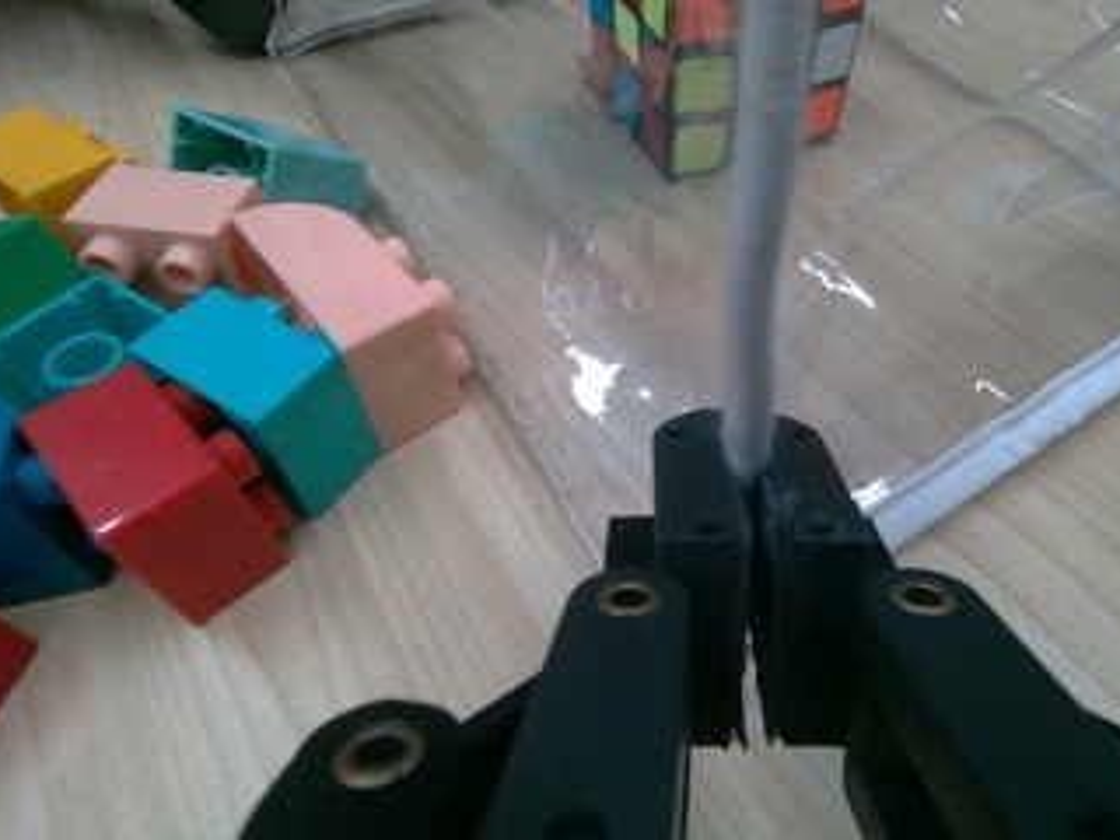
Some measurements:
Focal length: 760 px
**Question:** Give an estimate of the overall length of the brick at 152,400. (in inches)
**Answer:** 1.7 inches.

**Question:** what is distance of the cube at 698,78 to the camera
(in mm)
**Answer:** 192 millimeters.

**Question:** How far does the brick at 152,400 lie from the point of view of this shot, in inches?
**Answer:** 4.9 inches.

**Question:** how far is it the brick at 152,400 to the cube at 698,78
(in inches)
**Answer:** 5.6 inches.

